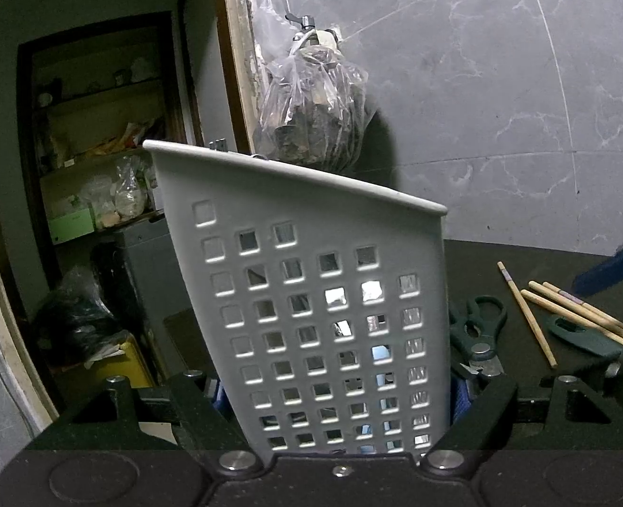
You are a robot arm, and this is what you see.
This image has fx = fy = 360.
The grey perforated utensil caddy at (320, 287) lies at roughly 91 mm from the camera.
The distance between the lens and the grey marble wall at (505, 87) is 432 mm.
The distance between the lens and the scissors at (478, 330) is 275 mm.
As the crow flies, the grey marble wall at (505, 87) to point (492, 208) is 197 mm.
